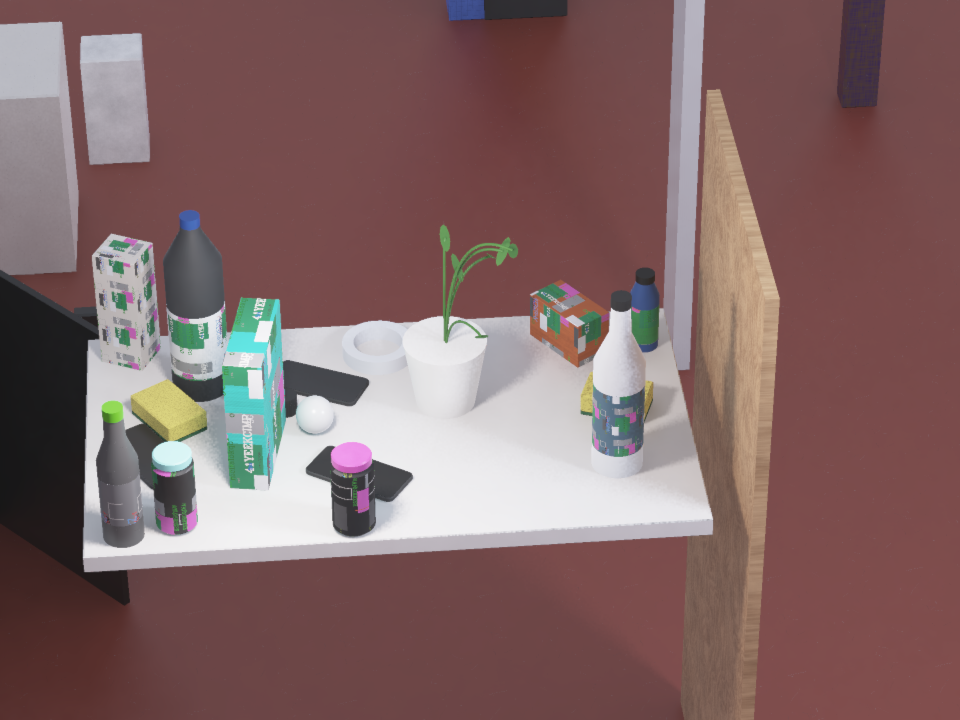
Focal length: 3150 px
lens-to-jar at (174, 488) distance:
14.7 ft
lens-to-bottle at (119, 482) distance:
14.6 ft
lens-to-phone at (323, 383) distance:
15.8 ft
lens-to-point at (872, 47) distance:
23.0 ft
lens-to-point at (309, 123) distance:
23.1 ft
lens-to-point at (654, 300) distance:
15.9 ft
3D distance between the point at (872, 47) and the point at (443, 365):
8.5 ft
